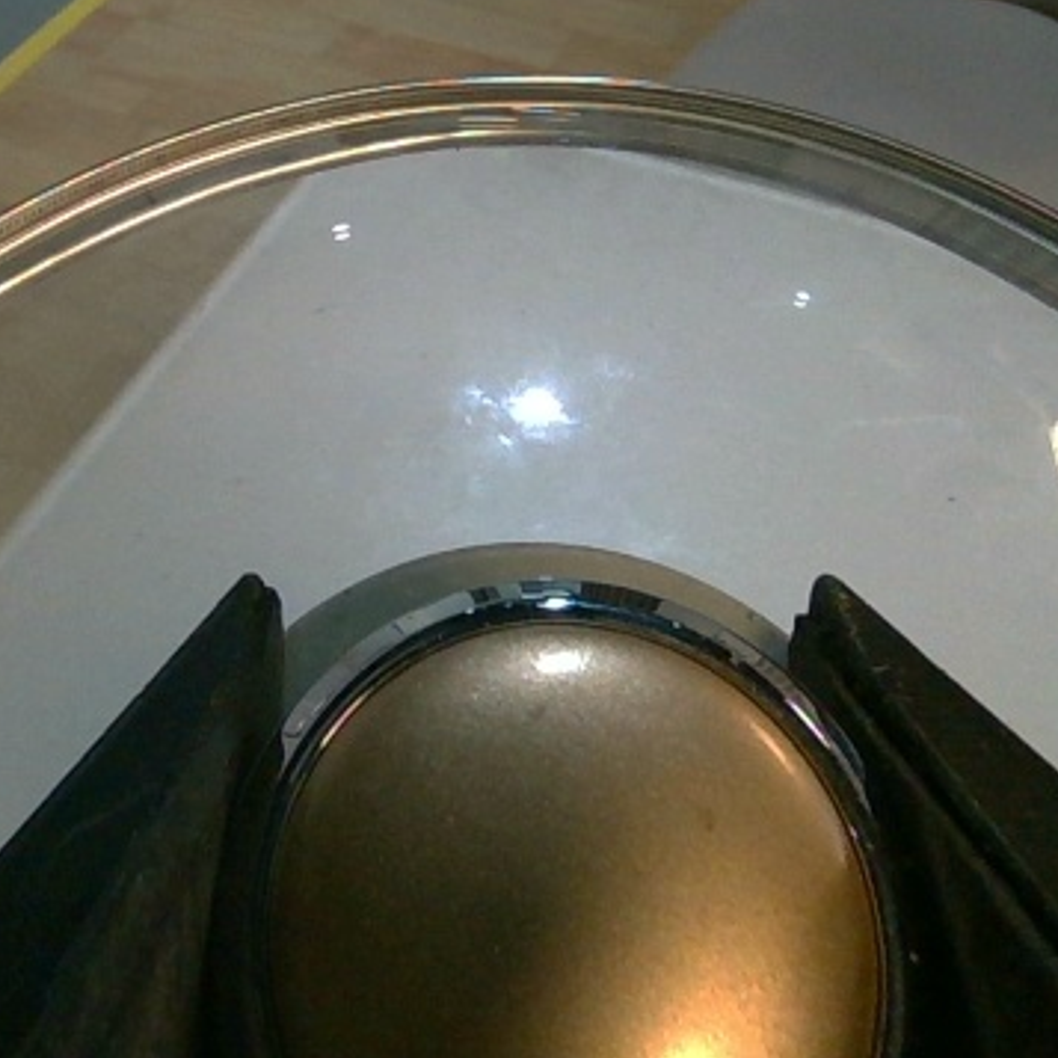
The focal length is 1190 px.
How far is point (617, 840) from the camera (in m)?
0.076
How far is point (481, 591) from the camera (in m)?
0.085
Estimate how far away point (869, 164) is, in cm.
17.9
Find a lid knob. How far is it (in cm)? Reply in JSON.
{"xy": [576, 958], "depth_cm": 7.3}
